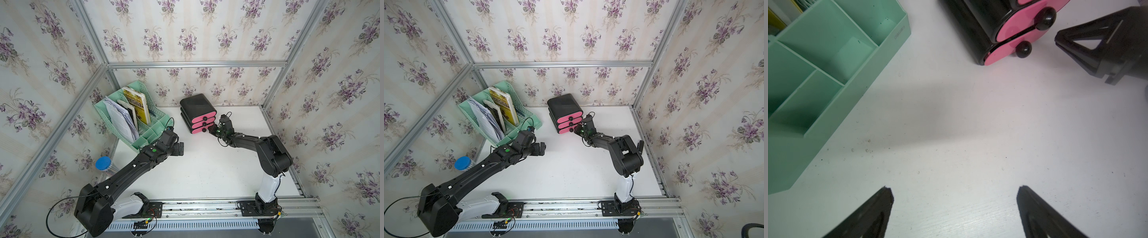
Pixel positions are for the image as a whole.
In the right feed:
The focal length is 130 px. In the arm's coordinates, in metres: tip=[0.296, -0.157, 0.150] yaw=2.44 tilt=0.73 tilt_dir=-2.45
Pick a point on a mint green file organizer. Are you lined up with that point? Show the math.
Mint green file organizer: pixel (850, 67)
Spot straight below the gripper: (943, 169)
Offset right in the picture ≈ -0.161 m
Offset up in the picture ≈ 0.158 m
Picture right, in the arm's axes = (cos(yaw), sin(yaw)) = (cos(2.44), sin(2.44)) = (-0.764, 0.645)
Picture up, in the arm's axes = (-sin(yaw), cos(yaw)) = (-0.645, -0.764)
Move = offset right * picture right + offset up * picture up = -0.161 * (-0.764, 0.645) + 0.158 * (-0.645, -0.764) = (0.021, -0.225) m
Goal = tip + move = (0.296, -0.157) + (0.021, -0.225) = (0.317, -0.382) m
Length of the move = sqrt(0.021^2 + (-0.225)^2) = 0.226 m
Lined up (within 0.02 m)? 0.226 >= 0.02, so no
